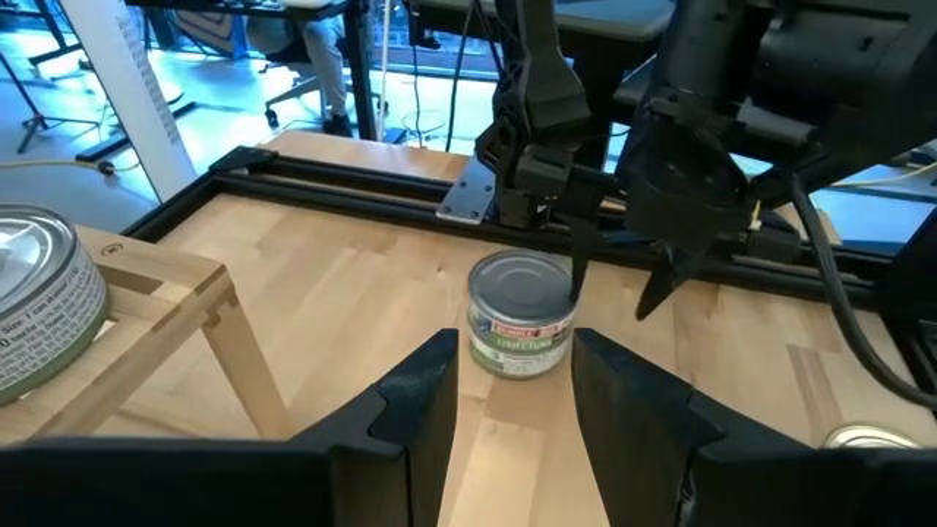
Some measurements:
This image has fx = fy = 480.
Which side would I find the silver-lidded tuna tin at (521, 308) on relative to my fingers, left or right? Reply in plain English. To bring the tool in line with the silver-lidded tuna tin at (521, 308), nudge it right.
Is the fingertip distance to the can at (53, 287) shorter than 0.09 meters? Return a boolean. False
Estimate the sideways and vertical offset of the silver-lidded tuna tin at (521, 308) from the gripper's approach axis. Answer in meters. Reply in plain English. The alignment correction needed for the silver-lidded tuna tin at (521, 308) in the gripper's frame is 0.023 meters to the right and 0.084 meters down.
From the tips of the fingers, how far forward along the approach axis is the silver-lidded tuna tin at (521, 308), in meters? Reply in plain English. The along-axis distance from the fingertips to the silver-lidded tuna tin at (521, 308) works out to 0.207 meters.
